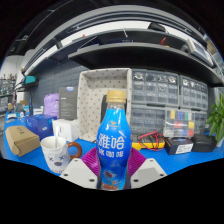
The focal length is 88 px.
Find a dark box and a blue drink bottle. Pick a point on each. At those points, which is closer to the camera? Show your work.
Dark box: at (180, 146), depth: about 26.0 cm
Blue drink bottle: at (113, 140), depth: about 10.2 cm
Depths: 10.2 < 26.0
Answer: blue drink bottle
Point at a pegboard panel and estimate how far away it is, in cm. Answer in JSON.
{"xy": [69, 77], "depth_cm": 73.0}
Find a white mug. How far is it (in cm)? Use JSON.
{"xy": [55, 151], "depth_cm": 15.7}
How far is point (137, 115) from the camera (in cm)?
43.3
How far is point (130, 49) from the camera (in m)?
0.304
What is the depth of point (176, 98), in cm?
36.4
